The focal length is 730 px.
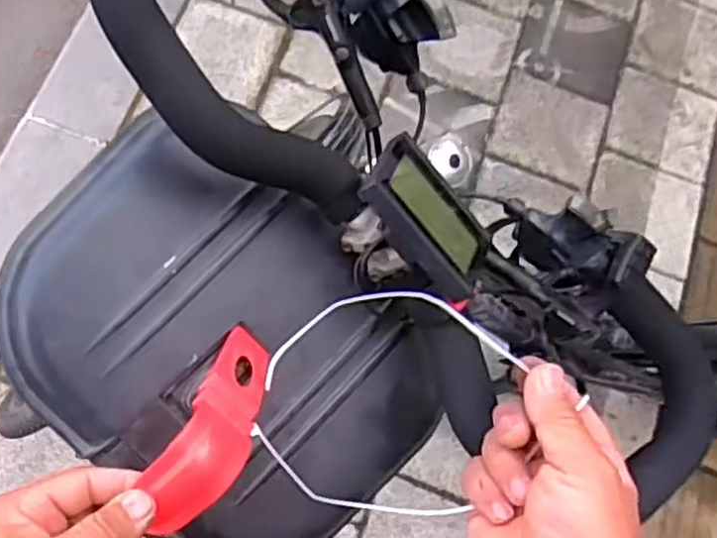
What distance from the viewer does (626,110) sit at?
186.8cm

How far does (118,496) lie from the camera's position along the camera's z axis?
385 mm

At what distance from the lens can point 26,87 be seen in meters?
1.729

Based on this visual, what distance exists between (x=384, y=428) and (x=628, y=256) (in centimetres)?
20.8

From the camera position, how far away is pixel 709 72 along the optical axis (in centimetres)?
199.2

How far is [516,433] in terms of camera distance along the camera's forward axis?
0.439 metres

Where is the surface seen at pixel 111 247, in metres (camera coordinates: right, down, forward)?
(-0.166, -0.015, 0.473)

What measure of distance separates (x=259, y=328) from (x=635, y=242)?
0.274m

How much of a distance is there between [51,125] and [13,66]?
33.2cm

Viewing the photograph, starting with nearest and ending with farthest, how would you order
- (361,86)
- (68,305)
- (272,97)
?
(68,305) < (361,86) < (272,97)

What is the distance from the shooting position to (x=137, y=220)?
1.576ft

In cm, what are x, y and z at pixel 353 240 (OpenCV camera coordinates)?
(-0.7, -1.8, 51.0)

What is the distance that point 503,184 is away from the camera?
1.733 m

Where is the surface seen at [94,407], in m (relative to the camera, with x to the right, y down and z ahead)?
(-0.177, 0.093, 0.464)

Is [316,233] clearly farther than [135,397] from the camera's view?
Yes

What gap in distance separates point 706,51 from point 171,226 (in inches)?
72.46

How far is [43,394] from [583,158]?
154.3 cm

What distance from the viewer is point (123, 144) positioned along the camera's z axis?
0.490 meters

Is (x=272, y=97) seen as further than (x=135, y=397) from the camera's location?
Yes

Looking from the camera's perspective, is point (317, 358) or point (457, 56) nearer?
point (317, 358)

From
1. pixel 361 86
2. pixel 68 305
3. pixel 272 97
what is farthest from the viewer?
pixel 272 97

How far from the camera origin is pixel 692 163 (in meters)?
1.851

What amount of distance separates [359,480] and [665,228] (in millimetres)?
1395
